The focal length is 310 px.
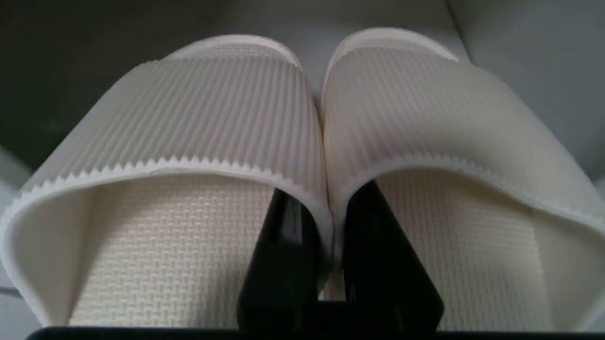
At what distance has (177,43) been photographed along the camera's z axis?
26.4 centimetres

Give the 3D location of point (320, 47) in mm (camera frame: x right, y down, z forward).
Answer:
(17, -101, 254)

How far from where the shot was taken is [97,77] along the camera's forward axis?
243 mm

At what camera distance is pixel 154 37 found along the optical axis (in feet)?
0.86

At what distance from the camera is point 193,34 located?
0.870 ft

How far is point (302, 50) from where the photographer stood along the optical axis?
254mm

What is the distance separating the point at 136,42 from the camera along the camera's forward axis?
0.853ft

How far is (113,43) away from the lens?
0.839ft

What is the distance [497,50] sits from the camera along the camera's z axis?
0.22 meters

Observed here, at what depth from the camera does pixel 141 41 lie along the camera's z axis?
260 mm
